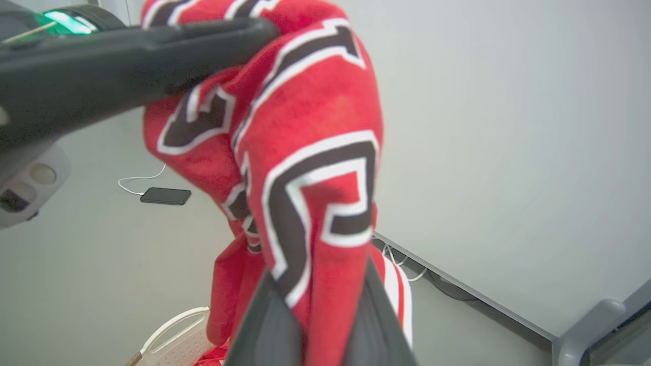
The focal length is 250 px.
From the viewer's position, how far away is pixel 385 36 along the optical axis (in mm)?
568

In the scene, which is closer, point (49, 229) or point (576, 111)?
point (576, 111)

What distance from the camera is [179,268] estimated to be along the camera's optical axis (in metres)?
0.69

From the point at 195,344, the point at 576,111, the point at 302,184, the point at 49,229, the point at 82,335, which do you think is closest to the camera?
the point at 302,184

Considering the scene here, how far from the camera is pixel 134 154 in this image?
3.877ft

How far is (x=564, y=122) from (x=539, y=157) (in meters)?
0.07

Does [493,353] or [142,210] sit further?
[142,210]

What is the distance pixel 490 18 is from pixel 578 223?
0.42 m

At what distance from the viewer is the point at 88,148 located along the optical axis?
1.19 metres

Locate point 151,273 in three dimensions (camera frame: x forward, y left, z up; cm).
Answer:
(67.0, 46.9, -24.9)

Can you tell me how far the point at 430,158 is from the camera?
602mm

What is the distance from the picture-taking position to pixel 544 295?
540 millimetres

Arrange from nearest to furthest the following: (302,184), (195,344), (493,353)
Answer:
(302,184) < (195,344) < (493,353)

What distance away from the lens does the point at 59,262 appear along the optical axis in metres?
0.66

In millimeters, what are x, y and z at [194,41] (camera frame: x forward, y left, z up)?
(64, 34, 37)

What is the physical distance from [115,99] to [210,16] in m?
0.04

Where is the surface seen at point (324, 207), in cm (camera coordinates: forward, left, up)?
(6.2, 0.0, -0.6)

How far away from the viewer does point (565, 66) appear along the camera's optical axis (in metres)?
0.40

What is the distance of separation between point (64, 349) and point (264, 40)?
0.78 metres

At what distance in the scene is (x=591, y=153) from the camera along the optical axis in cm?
41.1

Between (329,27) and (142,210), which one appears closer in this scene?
(329,27)

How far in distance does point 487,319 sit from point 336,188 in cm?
84.5

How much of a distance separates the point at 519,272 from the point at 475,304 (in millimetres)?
206
